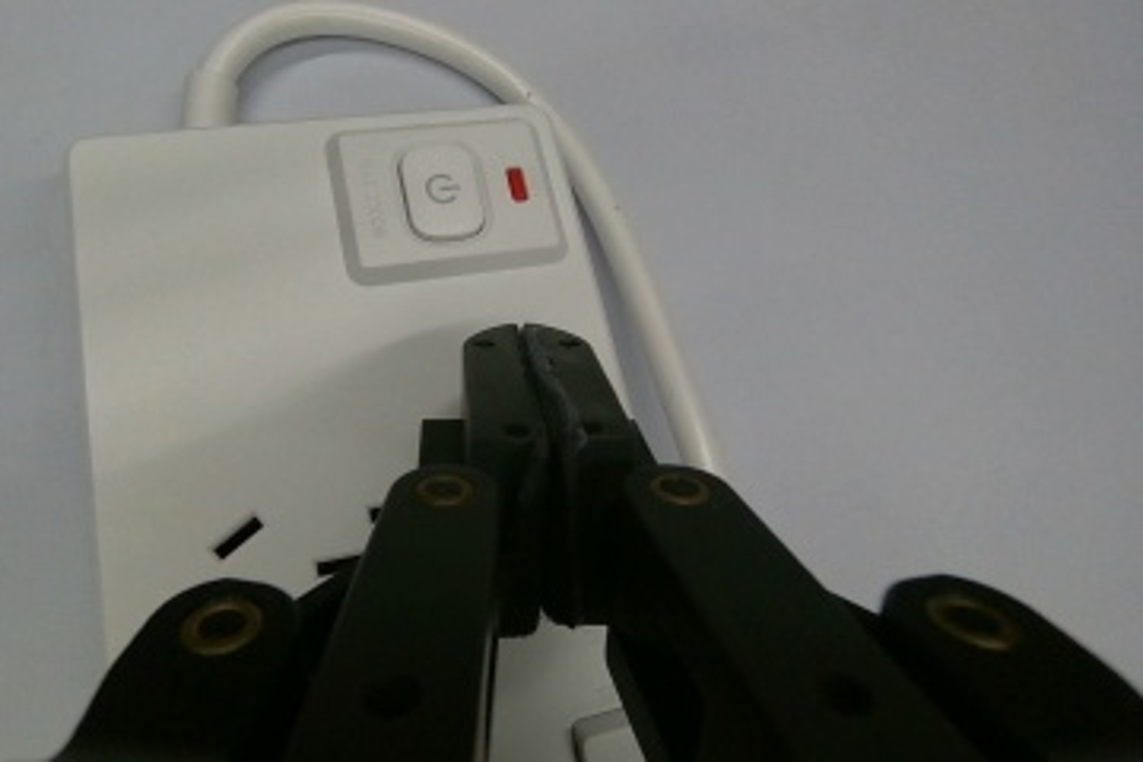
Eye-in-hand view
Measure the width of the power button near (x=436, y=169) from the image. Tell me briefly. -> About 1.4cm, judging by the image.
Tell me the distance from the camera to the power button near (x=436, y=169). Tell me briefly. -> That's 11.9cm.
